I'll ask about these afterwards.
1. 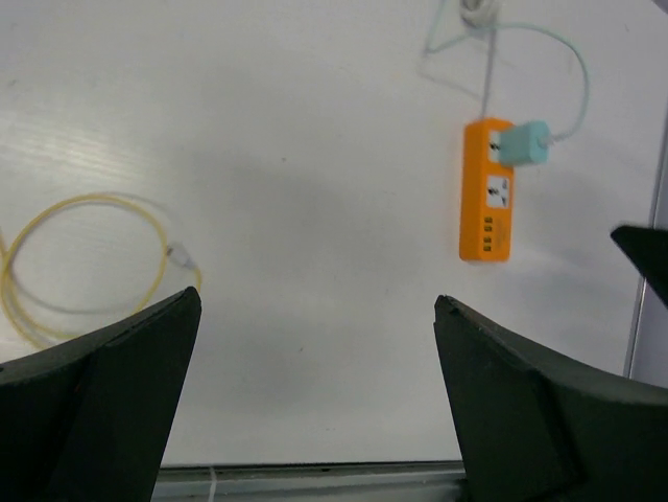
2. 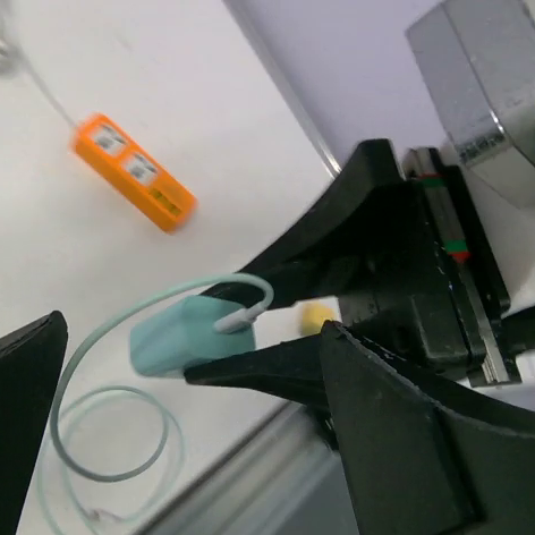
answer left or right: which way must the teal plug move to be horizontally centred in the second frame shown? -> right
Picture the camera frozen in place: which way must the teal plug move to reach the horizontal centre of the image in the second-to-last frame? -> left
